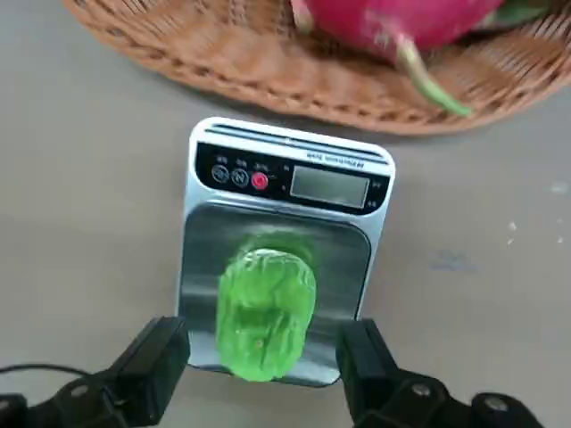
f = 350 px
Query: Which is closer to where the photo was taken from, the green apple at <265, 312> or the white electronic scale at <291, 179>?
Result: The green apple
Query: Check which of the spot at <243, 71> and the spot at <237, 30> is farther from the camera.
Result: The spot at <237, 30>
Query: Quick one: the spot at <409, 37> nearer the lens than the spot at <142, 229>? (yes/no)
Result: Yes
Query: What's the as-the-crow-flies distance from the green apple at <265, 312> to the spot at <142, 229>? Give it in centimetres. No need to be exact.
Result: 15 cm
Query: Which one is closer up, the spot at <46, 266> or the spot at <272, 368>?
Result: The spot at <272, 368>
